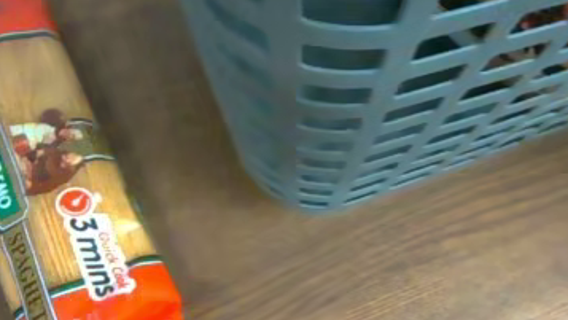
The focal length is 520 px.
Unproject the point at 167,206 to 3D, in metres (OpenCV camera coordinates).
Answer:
(-0.077, 0.032, 0.358)

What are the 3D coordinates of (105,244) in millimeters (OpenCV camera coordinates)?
(-103, 50, 313)

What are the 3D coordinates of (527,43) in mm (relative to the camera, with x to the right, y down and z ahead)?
(84, -41, 174)

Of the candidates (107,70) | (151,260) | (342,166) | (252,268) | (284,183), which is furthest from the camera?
(107,70)

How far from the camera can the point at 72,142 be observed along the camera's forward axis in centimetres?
34.1

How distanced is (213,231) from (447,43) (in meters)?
0.23

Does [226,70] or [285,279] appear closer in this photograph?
[226,70]

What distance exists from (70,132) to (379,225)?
20.8 cm

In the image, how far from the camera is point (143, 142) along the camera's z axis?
14.92 inches

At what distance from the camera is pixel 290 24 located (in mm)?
139

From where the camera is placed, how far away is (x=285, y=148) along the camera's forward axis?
0.23 meters

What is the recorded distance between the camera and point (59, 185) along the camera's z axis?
0.33 meters

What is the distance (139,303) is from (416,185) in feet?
0.66

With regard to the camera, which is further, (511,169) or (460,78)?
(511,169)

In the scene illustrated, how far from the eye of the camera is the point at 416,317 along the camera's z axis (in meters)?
0.33

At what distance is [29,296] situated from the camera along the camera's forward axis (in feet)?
0.97

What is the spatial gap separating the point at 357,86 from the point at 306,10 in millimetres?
36

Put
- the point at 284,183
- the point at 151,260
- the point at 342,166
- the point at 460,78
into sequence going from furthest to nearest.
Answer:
the point at 151,260 > the point at 284,183 > the point at 342,166 > the point at 460,78

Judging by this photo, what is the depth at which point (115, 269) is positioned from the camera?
30.6 cm

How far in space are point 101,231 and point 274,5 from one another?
0.738 ft

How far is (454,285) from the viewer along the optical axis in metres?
0.34

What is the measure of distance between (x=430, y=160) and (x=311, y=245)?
111 millimetres

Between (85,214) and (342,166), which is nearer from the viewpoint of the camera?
(342,166)
